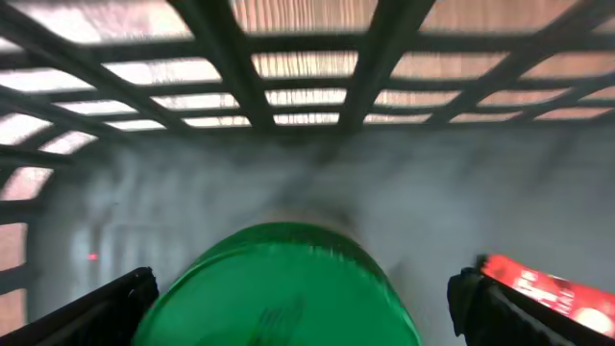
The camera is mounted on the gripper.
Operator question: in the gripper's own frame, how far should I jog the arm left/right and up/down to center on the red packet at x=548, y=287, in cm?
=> 10.8 cm to the right and 3.5 cm down.
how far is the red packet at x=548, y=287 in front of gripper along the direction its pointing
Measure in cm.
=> 3.1 cm.
